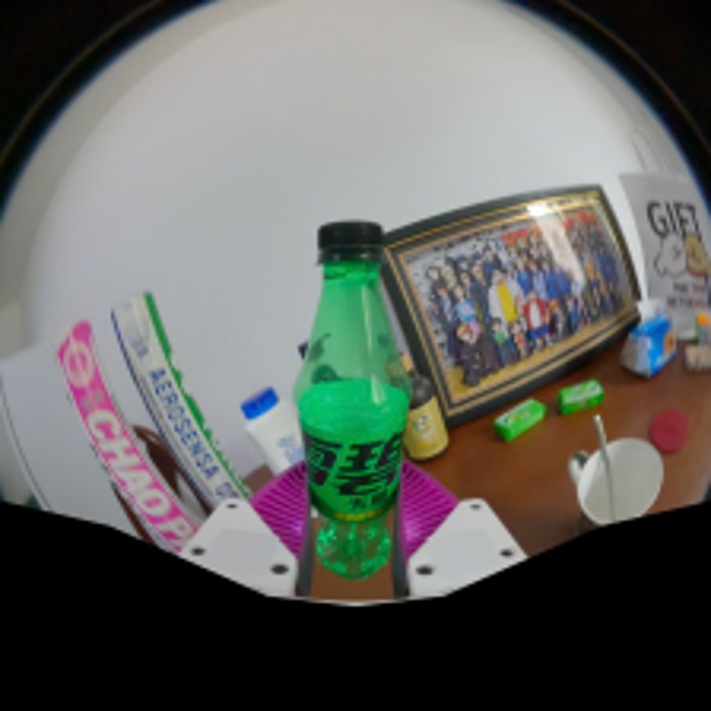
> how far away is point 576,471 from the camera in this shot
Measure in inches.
6.8 in.
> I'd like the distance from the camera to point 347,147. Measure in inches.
17.5 in.
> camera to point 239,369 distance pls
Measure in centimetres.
56.5 cm.
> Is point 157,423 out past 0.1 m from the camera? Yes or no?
Yes.
